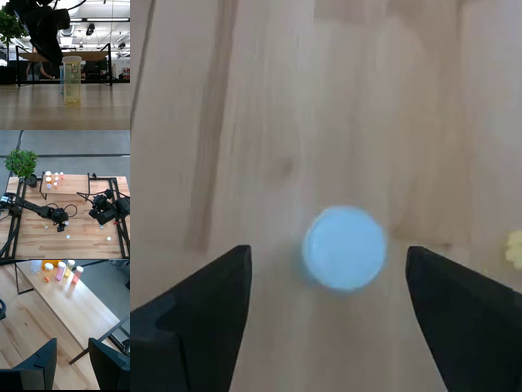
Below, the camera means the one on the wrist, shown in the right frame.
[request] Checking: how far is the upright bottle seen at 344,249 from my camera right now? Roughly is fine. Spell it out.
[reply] One hundred eleven millimetres
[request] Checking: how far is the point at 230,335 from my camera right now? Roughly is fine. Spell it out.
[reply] Eighty-two millimetres
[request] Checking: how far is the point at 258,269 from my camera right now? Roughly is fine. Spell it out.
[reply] One hundred sixty-two millimetres
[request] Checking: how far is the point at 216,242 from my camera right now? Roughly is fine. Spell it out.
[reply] One hundred sixty-one millimetres
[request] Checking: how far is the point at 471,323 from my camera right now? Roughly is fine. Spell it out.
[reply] Seventy-five millimetres
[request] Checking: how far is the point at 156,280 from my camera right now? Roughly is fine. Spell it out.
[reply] One hundred fifty-two millimetres
